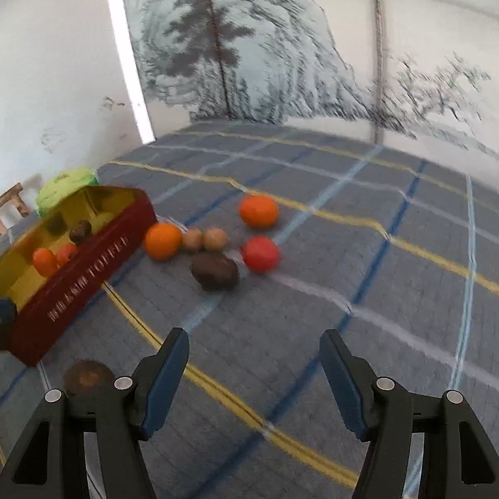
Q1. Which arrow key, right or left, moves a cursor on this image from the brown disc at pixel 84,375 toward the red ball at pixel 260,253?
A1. right

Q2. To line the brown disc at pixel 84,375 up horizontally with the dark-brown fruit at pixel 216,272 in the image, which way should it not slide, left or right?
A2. left

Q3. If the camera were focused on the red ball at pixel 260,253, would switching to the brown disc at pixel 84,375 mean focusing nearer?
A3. yes

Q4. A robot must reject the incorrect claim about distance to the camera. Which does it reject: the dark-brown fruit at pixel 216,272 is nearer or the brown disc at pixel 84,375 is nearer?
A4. the dark-brown fruit is nearer

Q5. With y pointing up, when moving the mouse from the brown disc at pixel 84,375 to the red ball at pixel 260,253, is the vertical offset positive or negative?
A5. positive

